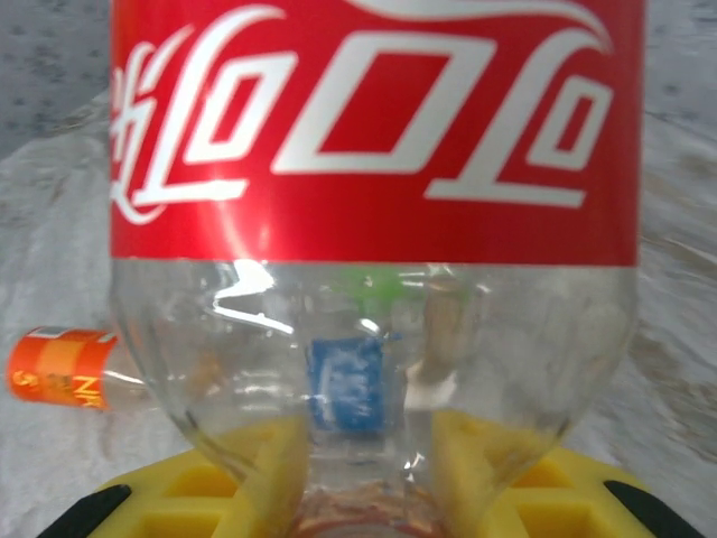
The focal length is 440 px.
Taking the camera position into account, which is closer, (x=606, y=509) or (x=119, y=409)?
(x=606, y=509)

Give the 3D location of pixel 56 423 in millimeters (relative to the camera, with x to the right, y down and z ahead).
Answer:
(-246, 125, 351)

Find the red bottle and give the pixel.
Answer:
[375, 146]

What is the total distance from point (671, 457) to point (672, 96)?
1.056ft

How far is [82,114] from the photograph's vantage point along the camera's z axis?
1.796 ft

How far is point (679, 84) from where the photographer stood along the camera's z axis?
15.45 inches

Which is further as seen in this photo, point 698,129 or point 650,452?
point 698,129

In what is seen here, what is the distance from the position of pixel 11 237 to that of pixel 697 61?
68.1 centimetres

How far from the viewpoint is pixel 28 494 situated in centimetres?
32.6

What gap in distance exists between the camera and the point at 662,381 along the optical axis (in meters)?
0.297

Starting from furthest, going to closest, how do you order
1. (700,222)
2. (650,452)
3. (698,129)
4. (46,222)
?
(46,222)
(698,129)
(700,222)
(650,452)

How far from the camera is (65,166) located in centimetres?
50.5

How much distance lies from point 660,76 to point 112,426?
563 mm

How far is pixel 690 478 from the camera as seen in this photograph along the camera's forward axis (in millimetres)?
268

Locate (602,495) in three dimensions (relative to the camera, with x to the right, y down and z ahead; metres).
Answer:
(0.035, 0.032, 0.062)

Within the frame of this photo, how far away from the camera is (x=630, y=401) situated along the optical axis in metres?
0.294

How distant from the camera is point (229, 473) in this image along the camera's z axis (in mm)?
66
